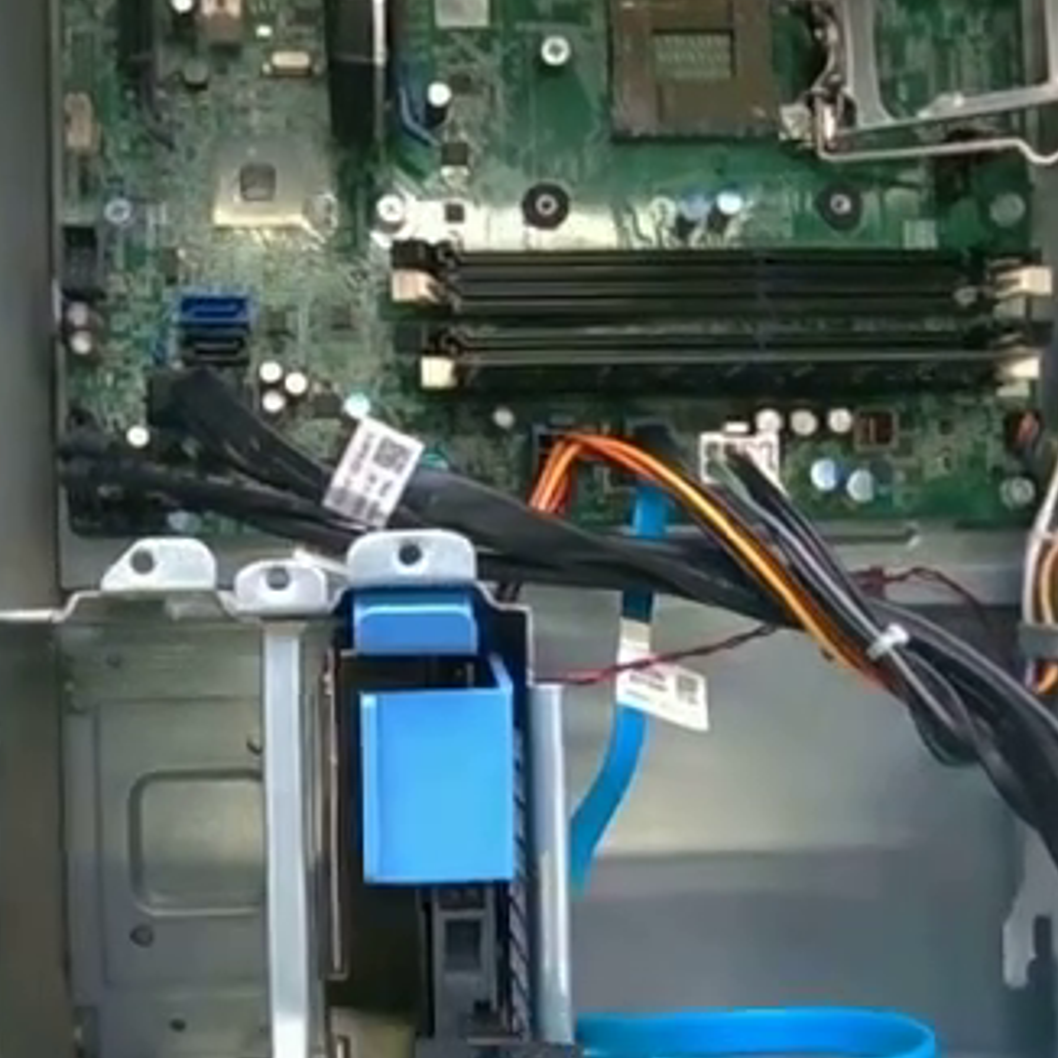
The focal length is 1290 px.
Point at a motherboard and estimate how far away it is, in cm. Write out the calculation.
Location: (449, 154)
Opposite edges: (60, 172), (1030, 172)
Apparent size = 1030 - 60 = 970 px
Physical size ~ 24.2 cm
Depth = focal length * physical size / apparent size = 1290 * 24.2 / 970 = 32.2 cm
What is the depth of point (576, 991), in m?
0.336
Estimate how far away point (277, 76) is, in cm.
31.6
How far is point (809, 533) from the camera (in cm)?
27.2
